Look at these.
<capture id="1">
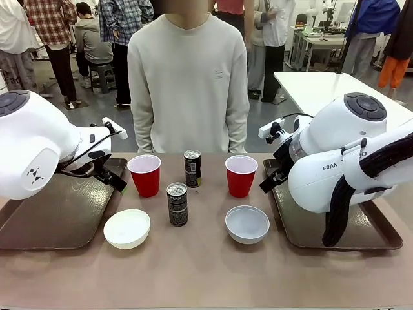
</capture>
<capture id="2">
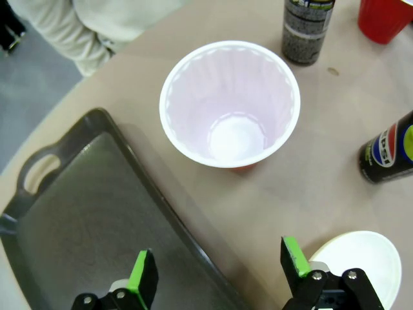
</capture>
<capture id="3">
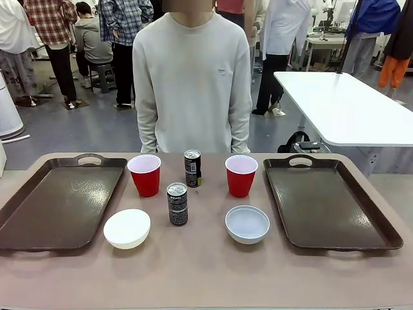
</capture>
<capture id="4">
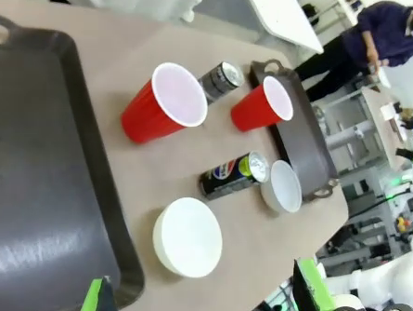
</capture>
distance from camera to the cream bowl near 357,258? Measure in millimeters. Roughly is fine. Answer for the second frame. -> 165 millimetres
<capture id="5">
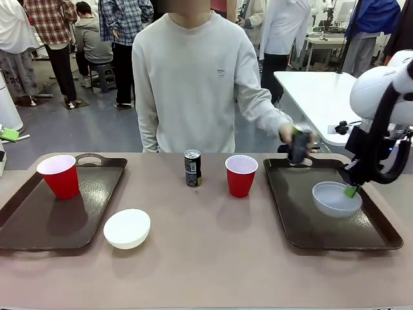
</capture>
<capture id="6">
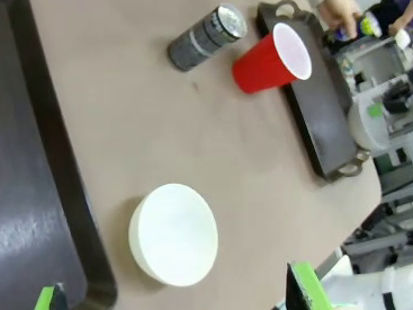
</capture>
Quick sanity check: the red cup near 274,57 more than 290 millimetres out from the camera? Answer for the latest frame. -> yep
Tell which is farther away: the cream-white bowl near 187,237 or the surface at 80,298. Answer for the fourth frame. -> the cream-white bowl near 187,237
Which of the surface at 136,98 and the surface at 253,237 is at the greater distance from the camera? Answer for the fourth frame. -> the surface at 253,237
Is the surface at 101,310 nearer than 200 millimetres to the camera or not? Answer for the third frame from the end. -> yep
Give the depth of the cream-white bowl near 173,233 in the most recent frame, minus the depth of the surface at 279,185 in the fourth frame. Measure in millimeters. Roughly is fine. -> -246 millimetres
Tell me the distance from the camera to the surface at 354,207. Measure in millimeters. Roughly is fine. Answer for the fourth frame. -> 2471 millimetres
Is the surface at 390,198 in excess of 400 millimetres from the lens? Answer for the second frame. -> nope
